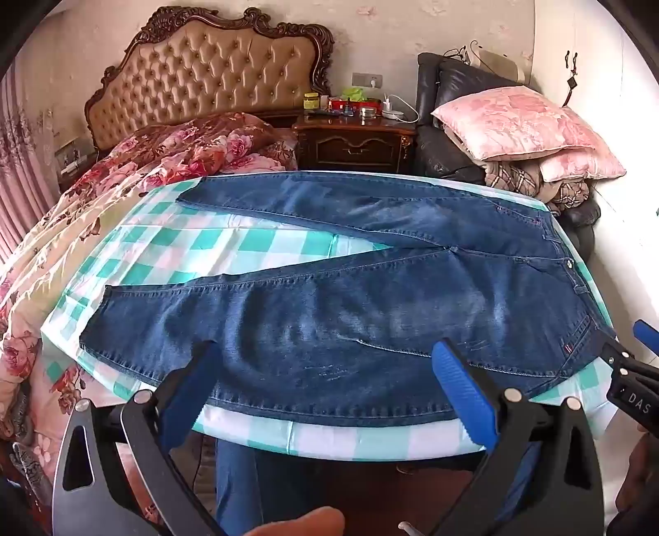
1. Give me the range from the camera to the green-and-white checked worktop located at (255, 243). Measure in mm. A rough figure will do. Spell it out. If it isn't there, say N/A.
four hundred thirteen millimetres
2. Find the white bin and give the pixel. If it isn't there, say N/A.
N/A
